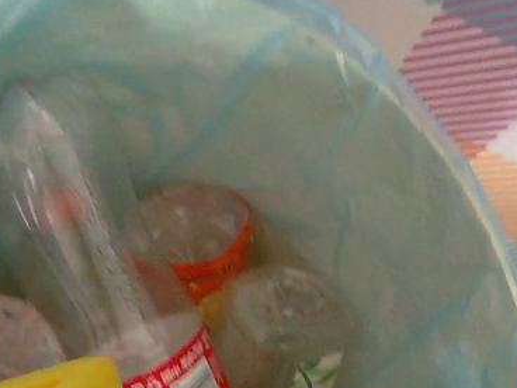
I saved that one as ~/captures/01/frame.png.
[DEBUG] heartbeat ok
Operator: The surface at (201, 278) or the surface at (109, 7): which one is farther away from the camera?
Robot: The surface at (201, 278).
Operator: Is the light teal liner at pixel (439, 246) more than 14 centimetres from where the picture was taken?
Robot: Yes.
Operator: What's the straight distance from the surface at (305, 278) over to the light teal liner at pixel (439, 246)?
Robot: 8.7 centimetres.
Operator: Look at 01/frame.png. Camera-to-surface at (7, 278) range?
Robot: 23.4 centimetres.
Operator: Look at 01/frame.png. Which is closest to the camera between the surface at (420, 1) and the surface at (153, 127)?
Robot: The surface at (153, 127).
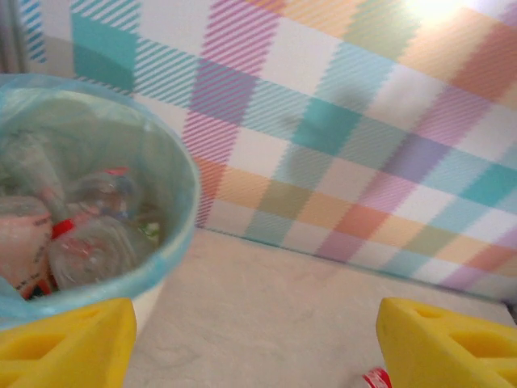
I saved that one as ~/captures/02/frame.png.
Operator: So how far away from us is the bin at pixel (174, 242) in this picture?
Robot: 27.1 centimetres.
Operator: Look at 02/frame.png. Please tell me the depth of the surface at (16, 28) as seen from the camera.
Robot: 42.2 centimetres.
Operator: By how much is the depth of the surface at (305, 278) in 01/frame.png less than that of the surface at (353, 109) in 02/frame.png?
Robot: 22.2 centimetres.
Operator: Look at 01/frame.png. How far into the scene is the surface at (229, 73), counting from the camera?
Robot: 22.9 centimetres.
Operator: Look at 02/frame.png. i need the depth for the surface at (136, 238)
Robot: 26.8 centimetres.
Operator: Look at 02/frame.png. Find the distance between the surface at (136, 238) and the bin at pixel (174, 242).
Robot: 3.1 centimetres.
